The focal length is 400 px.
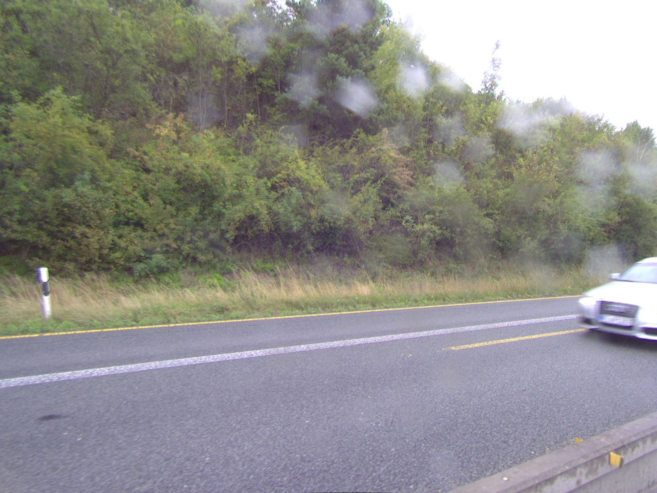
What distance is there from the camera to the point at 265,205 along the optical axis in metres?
14.8

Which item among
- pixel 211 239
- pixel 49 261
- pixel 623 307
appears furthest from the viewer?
pixel 211 239

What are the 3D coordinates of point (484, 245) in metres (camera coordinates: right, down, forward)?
(7.54, -0.06, 19.08)

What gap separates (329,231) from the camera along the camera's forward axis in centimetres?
1391

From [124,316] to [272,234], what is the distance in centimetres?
671

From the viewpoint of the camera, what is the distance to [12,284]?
9430 millimetres

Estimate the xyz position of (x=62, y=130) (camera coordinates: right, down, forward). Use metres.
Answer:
(-6.36, -2.65, 10.12)

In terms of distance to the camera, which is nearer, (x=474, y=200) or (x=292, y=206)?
(x=292, y=206)

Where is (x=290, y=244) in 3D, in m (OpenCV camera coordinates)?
(-1.29, -0.08, 14.15)

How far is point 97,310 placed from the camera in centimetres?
786

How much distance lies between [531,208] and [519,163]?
5.69 meters

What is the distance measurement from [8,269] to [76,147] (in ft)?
10.4

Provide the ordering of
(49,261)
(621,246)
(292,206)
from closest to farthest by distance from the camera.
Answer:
1. (49,261)
2. (292,206)
3. (621,246)

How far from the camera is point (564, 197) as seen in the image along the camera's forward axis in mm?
19833

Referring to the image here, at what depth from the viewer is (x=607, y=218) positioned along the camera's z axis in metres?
22.6

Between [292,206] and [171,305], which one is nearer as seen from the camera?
[171,305]

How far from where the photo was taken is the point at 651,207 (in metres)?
25.1

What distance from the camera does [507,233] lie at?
18263 mm

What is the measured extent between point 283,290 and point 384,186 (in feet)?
24.1

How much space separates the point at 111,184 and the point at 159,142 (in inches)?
92.2

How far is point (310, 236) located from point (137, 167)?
19.1 feet

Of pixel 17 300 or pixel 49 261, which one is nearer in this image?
pixel 17 300

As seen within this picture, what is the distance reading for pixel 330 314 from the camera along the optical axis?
30.7 feet
